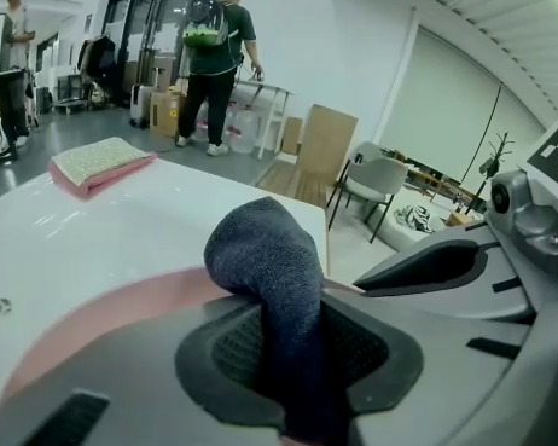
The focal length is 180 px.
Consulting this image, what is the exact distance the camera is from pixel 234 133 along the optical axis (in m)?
1.820

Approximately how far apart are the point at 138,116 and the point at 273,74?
179.0 cm

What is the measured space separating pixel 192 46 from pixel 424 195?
330.3 centimetres

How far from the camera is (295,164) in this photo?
2335 millimetres

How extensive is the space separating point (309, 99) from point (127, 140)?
2.180 m

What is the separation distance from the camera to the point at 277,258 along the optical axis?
0.100 metres

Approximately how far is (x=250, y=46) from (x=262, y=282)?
77.12 inches

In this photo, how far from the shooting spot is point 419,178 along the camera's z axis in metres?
2.361

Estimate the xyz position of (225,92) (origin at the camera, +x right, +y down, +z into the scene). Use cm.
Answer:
(-51.2, -117.7, 140.7)

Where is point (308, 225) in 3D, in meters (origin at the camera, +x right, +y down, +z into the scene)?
(0.041, 0.004, 0.253)

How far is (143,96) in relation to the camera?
1.619 meters

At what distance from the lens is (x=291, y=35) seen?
1.565 meters

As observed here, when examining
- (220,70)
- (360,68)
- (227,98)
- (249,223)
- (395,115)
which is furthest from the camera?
(395,115)

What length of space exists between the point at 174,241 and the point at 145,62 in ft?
13.083

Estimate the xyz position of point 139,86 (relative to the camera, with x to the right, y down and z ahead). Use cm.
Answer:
(-171.8, -156.9, 155.8)

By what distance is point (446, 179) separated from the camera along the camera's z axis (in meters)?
2.311

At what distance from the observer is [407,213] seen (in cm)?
166.6

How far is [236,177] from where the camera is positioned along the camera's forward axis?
1.479 metres

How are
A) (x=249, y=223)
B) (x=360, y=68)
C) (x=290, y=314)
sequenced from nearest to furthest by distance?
(x=290, y=314)
(x=249, y=223)
(x=360, y=68)

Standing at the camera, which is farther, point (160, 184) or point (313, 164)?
point (313, 164)

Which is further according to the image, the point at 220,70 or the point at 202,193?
the point at 220,70

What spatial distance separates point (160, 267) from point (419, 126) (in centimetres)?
312.4

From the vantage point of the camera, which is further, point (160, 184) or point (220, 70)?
point (220, 70)
